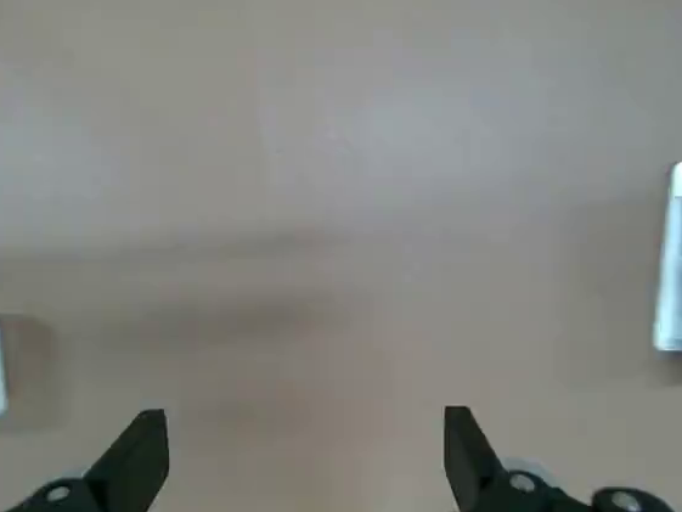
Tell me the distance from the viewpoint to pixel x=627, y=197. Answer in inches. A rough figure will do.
It's about 23 inches away.
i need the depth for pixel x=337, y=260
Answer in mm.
594 millimetres, roughly.
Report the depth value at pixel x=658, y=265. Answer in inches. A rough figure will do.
Roughly 23 inches.
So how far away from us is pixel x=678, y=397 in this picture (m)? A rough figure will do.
That's 0.62 metres.
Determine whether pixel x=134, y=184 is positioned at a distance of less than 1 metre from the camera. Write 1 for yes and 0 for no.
1
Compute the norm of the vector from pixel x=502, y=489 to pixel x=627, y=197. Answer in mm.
About 593 millimetres apart.
